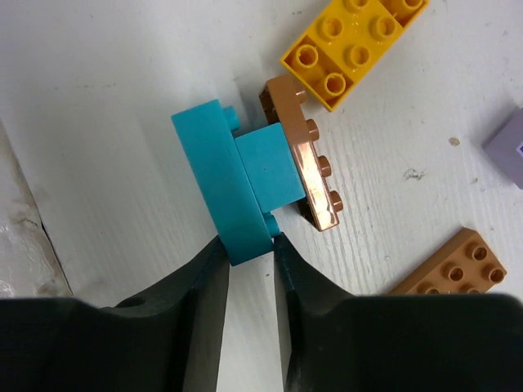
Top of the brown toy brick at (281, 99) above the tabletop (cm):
3.1
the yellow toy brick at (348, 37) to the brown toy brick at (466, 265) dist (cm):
12.7
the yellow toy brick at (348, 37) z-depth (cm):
13.5
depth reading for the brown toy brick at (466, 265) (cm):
16.5
